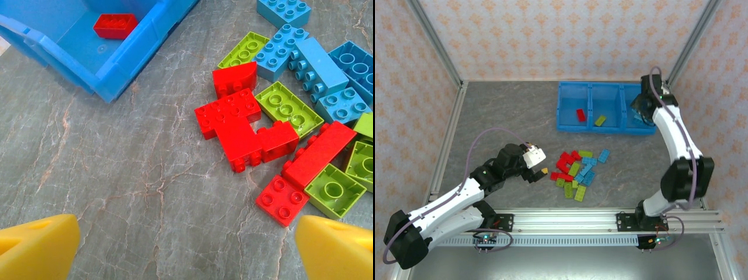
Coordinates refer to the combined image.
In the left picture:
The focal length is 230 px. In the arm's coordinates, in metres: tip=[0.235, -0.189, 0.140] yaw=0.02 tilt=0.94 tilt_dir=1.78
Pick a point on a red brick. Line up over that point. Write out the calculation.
Red brick: at (115, 25)
Where the gripper would land: (224, 241)
Offset right in the picture ≈ -0.138 m
Offset up in the picture ≈ 0.303 m
Picture right, in the arm's axes = (cos(yaw), sin(yaw)) = (cos(0.02), sin(0.02)) = (1.000, 0.020)
Picture up, in the arm's axes = (-sin(yaw), cos(yaw)) = (-0.020, 1.000)
Move = offset right · picture right + offset up · picture up = -0.138 · (1.000, 0.020) + 0.303 · (-0.020, 1.000) = (-0.144, 0.300) m
Goal = tip + move = (0.235, -0.189) + (-0.144, 0.300) = (0.091, 0.111) m
Length of the move = √((-0.144)² + 0.300²) = 0.333 m
Lined up before moving (within 0.02 m)? 0.333 ≥ 0.02, so no
